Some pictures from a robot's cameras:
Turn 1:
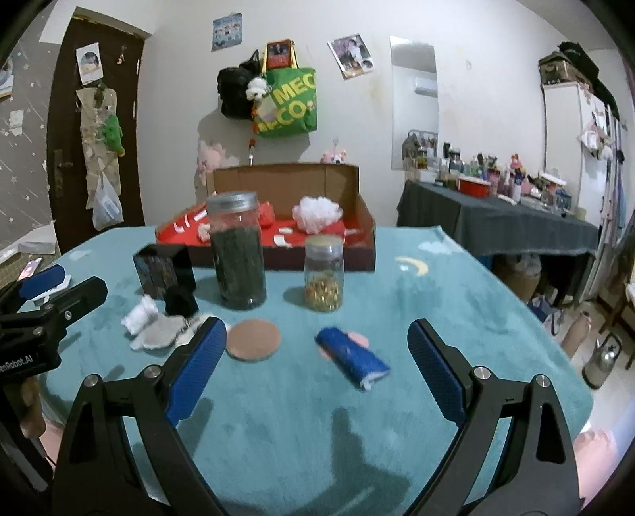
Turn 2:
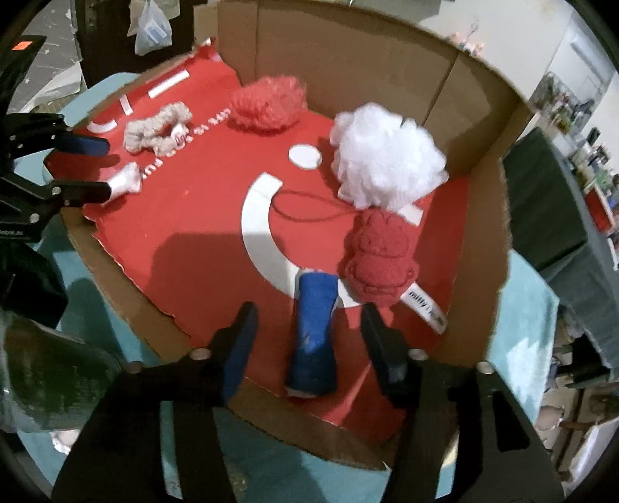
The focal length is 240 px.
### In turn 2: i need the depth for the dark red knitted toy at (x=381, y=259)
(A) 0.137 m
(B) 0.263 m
A

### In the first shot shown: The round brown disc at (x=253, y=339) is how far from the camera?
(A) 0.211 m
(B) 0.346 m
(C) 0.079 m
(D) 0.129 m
A

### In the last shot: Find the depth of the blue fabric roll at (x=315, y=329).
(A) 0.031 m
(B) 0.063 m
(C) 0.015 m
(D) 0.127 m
D

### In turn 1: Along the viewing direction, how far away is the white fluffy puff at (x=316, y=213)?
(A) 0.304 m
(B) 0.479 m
B

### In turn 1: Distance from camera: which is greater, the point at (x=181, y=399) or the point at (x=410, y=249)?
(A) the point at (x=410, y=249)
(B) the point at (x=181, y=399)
A

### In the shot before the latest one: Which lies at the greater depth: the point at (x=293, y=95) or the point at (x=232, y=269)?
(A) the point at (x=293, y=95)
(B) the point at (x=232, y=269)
A

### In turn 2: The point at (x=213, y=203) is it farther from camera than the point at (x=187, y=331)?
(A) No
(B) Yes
B

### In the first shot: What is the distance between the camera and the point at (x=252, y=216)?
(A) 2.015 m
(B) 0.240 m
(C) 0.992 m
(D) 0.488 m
B

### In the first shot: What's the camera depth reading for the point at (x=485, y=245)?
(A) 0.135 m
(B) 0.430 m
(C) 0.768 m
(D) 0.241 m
C

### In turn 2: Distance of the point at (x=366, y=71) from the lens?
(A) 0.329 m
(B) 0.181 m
B

